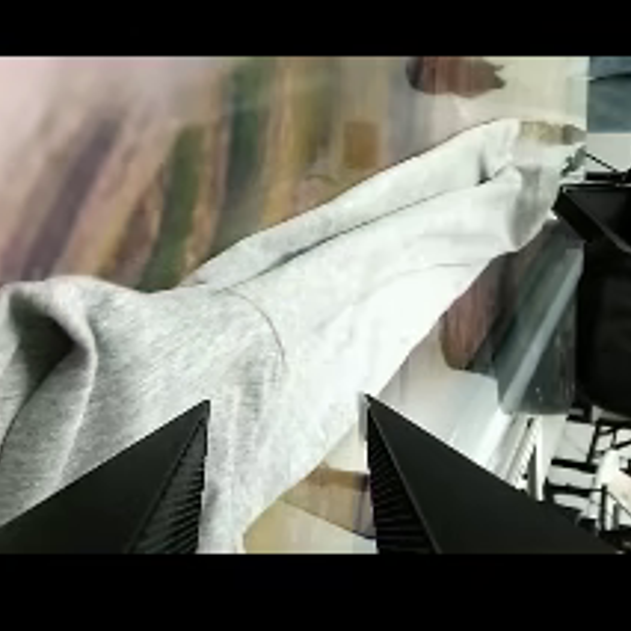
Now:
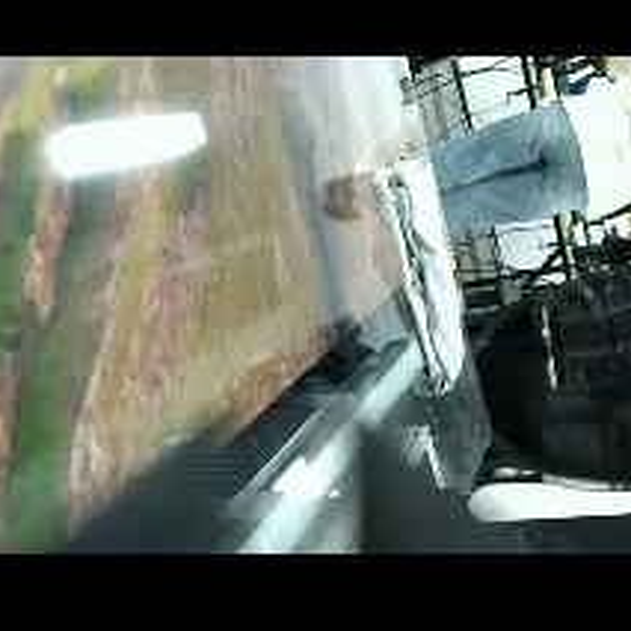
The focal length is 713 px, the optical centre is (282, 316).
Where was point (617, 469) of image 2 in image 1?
out of view
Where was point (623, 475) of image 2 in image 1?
out of view
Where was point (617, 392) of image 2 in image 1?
out of view
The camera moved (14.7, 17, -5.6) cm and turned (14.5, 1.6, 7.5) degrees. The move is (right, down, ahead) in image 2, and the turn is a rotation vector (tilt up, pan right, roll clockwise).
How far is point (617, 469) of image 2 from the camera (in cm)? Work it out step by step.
In image 1: out of view, so can't triangulate
Depth ~ 162.5 cm
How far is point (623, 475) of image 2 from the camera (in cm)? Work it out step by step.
In image 1: out of view, so can't triangulate
Depth ~ 161.7 cm
